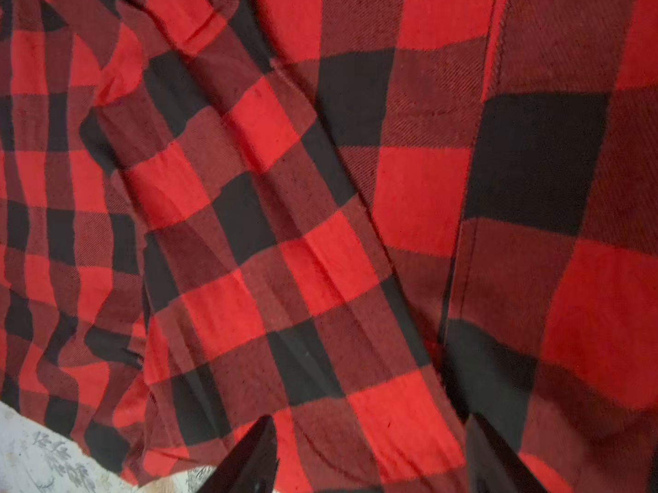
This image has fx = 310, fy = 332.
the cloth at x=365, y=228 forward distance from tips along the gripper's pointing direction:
6.6 cm.
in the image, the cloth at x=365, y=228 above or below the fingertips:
Above.
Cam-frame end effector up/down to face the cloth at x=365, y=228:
Up.
